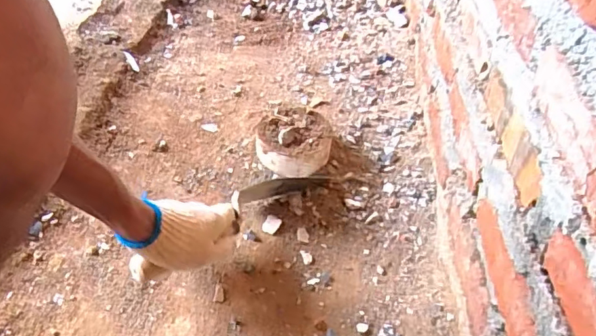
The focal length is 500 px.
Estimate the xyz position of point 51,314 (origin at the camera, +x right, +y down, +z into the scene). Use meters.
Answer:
(-0.287, 0.170, 0.558)

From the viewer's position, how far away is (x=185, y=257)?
51.2cm

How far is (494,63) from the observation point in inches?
22.49

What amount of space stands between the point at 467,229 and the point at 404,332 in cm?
13.7

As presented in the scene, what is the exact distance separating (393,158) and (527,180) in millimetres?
325

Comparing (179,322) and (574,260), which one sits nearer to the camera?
(574,260)

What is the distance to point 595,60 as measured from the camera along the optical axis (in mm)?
389

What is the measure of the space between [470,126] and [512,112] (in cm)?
9.2

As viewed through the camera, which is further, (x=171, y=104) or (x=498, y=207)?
(x=171, y=104)

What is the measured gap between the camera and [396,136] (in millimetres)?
826

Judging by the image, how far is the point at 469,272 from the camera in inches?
22.51

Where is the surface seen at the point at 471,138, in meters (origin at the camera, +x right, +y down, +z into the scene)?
(0.195, -0.035, 0.595)

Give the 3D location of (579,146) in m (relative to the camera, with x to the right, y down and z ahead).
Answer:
(0.203, -0.017, 0.390)

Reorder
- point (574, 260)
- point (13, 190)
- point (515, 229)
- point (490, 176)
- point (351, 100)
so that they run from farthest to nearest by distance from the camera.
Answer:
1. point (351, 100)
2. point (490, 176)
3. point (515, 229)
4. point (574, 260)
5. point (13, 190)

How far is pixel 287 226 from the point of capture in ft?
2.242

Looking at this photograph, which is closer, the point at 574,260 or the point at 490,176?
the point at 574,260

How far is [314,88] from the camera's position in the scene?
921 mm

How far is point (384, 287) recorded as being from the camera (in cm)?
63.0

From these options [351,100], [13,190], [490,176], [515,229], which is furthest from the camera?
[351,100]

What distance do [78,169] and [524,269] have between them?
0.394 meters

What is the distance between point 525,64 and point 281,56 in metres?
0.563

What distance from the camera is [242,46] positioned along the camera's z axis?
1016mm
